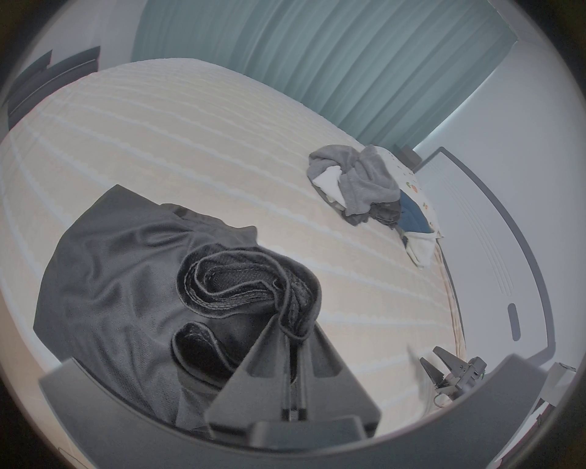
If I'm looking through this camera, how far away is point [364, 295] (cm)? 26 centimeters
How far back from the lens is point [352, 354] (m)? 0.19 meters
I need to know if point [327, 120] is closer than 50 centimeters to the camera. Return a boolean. false
